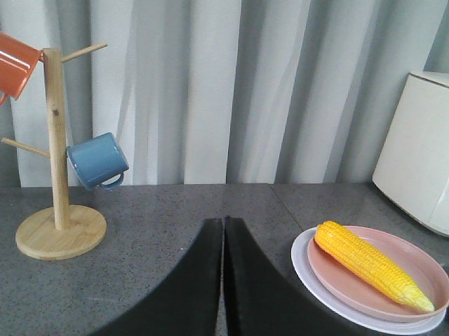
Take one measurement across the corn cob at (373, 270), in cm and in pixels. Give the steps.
Actual span ≈ 4.6 cm
Edges: (366, 281), (384, 255)
Span in the image = √((384 − 366)² + (281 − 255)²) = 32 px
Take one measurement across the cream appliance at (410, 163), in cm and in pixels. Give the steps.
Actual span ≈ 31.0 cm
Edges: (410, 73), (410, 215)
Span in the image = 215 − 73 = 142 px
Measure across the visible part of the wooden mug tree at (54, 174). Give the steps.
Actual span ≈ 29.3 cm
Edges: (54, 48), (54, 259)
Span in the image = 259 − 48 = 211 px
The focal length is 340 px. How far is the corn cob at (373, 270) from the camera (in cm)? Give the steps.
Depth = focal length × actual span ÷ span in the image = 340 × 4.6 ÷ 32 = 48.9 cm
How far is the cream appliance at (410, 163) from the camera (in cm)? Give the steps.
Depth = focal length × actual span ÷ span in the image = 340 × 31.0 ÷ 142 = 74.2 cm
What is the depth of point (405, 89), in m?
0.774
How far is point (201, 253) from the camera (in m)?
0.088
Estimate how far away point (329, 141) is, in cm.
81.3
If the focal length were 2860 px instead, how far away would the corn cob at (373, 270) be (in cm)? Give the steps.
Depth = focal length × actual span ÷ span in the image = 2860 × 4.6 ÷ 32 = 411.1 cm
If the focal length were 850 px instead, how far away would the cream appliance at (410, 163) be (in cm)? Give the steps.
Depth = focal length × actual span ÷ span in the image = 850 × 31.0 ÷ 142 = 185.6 cm
